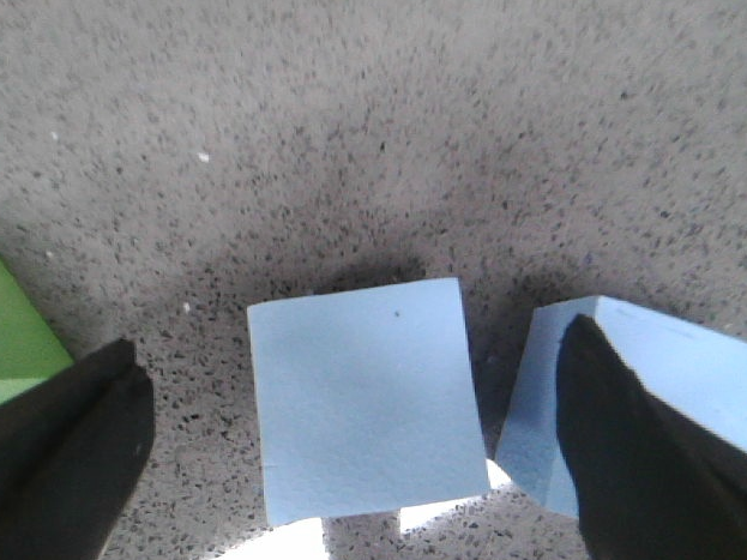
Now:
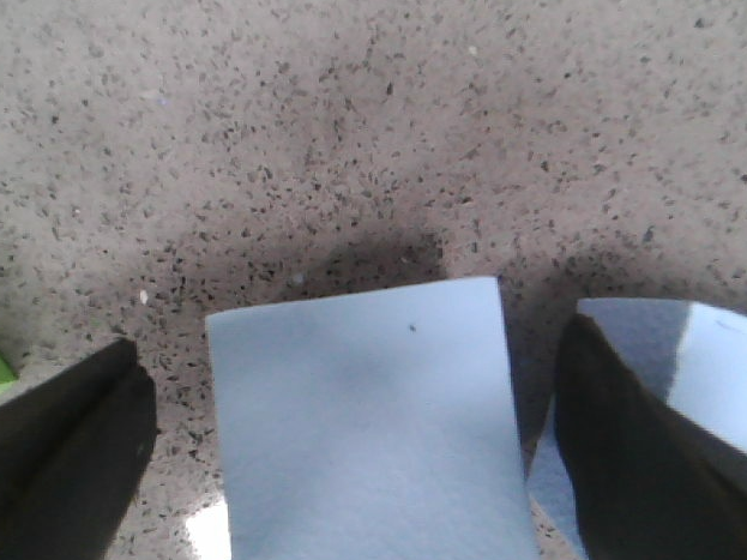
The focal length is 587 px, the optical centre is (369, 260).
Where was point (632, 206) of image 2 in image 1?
[574, 236]
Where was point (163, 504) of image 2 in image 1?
[199, 476]
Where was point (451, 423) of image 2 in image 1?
[425, 383]
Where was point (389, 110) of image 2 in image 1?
[382, 162]
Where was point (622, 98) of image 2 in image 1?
[565, 153]
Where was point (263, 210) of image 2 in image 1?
[282, 239]
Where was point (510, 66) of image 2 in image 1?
[476, 129]
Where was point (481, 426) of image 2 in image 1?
[447, 384]
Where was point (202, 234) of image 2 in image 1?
[234, 258]
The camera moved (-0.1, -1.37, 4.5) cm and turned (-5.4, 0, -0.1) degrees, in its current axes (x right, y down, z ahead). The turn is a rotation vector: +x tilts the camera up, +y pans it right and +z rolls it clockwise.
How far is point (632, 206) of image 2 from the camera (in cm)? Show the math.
In image 1: (574, 236)
Lens distortion: small
With the camera's turn undone = (574, 236) rotated by (5.4, 0, 0.1) degrees = (576, 181)
Shift in x = 576 − 632 = -56 px
Pixels from centre = 576 − 369 = 207 px
Depth = (focal length × move right − pixels from centre × move ahead) ÷ shift = (587 × (-0.1) − 207 × 4.5) ÷ (-56) = (-58.7 − 931.5) ÷ (-56) = -990.2 ÷ (-56) = 17.7 cm
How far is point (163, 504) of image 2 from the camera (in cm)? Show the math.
In image 1: (199, 476)
Lens distortion: small
With the camera's turn undone = (199, 476) rotated by (5.4, 0, 0.1) degrees = (204, 415)
Shift in y = 415 − 504 = -89 px
Pixels from centre = 415 − 260 = 155 px
Depth = (focal length × move down − pixels from centre × move ahead) ÷ shift = (587 × (-1.37) − 155 × 4.5) ÷ (-89) = (-804.19 − 697.5) ÷ (-89) = -1501.69 ÷ (-89) = 16.9 cm
